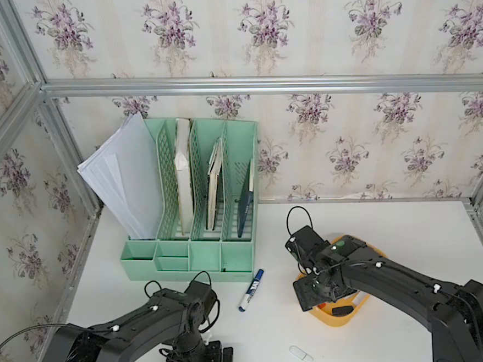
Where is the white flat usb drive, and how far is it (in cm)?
(345, 355), 92.3 cm
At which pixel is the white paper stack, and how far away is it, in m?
(125, 171), 0.971 m
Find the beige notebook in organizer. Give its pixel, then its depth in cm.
(216, 159), 103.0 cm
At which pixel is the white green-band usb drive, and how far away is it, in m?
(306, 343), 0.930 m
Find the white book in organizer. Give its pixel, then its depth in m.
(184, 157), 0.945 m
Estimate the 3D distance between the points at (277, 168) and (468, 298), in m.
0.747
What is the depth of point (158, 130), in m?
1.020
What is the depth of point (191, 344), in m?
0.748
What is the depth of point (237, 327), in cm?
98.9
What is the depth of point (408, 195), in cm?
127.9
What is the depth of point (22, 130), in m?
0.860
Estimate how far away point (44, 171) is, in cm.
101.2
